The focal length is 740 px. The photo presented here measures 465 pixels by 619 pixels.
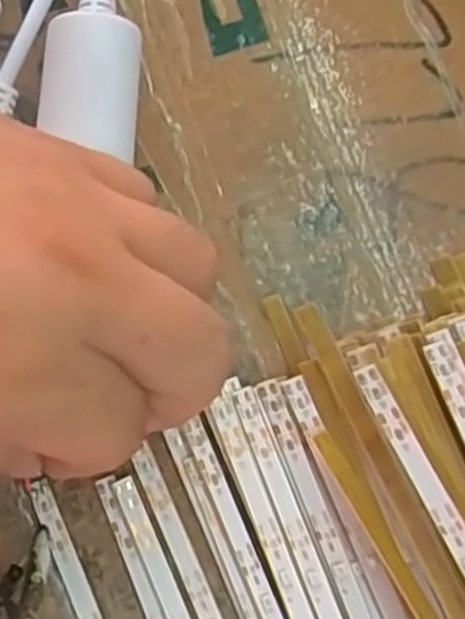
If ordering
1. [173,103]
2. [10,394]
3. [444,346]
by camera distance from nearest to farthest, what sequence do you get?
[10,394] → [444,346] → [173,103]

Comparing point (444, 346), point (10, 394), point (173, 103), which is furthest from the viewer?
point (173, 103)

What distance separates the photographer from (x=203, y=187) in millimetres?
226

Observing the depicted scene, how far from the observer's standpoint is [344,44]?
0.232m

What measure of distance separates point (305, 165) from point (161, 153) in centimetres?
4.4

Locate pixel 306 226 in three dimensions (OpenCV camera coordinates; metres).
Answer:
(0.022, -0.026, 0.229)

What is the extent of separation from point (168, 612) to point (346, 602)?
47 mm

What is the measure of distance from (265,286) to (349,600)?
86 millimetres

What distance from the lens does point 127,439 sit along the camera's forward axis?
7.01 inches

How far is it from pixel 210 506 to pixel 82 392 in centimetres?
7.7

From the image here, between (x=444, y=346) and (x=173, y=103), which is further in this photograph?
(x=173, y=103)

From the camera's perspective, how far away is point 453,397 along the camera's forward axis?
0.671 feet

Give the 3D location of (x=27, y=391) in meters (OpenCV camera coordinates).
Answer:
(-0.040, 0.016, 0.143)

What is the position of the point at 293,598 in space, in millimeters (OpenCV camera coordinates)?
(15, 75, 218)

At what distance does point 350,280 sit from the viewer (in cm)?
23.0

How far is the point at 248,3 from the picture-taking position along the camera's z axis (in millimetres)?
229

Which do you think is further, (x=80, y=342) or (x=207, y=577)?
(x=207, y=577)

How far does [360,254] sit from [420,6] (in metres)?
0.083

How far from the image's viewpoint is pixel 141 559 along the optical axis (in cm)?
21.5

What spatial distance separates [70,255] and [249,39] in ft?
0.375

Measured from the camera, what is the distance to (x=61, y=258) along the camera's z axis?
5.90 inches

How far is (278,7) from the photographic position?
9.07 inches

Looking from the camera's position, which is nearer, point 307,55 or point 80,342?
point 80,342
